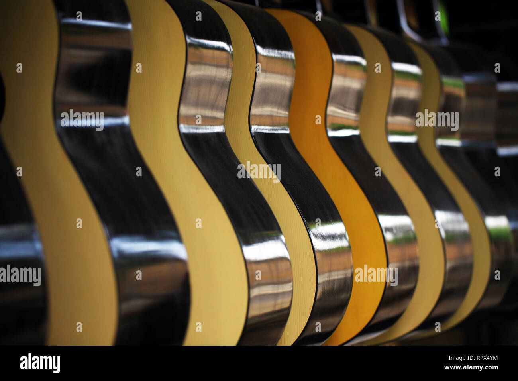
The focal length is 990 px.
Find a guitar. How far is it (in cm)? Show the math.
Pixel: (344, 182)
Edges: (300, 14), (390, 322)
Apparent size = √((390 − 300)² + (322 − 14)²) = 321 px
Physical size ≈ 47.0 cm
Depth = focal length × physical size / apparent size = 990 × 47.0 / 321 = 145.0 cm
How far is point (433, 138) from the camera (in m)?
1.68
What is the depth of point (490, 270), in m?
1.67
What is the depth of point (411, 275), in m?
1.47
